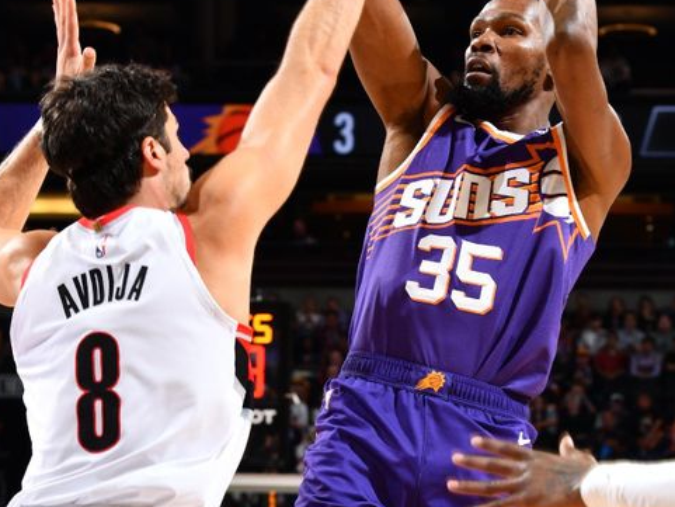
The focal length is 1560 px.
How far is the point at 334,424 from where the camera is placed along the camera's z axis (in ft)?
15.6

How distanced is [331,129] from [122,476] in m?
20.1

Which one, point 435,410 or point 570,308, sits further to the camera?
point 570,308

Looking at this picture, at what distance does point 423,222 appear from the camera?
4963 mm

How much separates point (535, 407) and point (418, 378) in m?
14.9

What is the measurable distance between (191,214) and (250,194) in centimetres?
15

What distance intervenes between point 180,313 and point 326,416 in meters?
1.24

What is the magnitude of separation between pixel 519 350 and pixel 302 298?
1911cm

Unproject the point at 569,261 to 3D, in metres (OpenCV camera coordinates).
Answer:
(0.74, 0.03, 4.96)

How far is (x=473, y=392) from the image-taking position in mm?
4755

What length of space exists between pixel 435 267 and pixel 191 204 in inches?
49.2

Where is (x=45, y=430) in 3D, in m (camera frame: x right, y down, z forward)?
(-0.69, 0.42, 3.72)

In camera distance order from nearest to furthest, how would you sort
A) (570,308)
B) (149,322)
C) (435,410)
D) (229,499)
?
(149,322), (435,410), (229,499), (570,308)

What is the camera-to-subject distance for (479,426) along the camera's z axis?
4.69 metres

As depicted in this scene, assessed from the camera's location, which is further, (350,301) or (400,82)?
(350,301)

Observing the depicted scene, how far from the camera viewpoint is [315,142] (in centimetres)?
2366

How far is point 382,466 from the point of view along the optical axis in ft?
15.1

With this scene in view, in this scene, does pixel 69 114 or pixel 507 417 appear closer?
pixel 69 114

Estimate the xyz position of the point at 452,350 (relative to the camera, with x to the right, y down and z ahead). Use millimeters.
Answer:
(354, 298, 4770)

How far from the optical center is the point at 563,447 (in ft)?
12.2

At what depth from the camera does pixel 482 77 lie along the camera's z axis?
5234 mm

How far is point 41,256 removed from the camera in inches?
152

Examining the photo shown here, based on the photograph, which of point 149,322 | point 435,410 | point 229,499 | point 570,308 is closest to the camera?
point 149,322
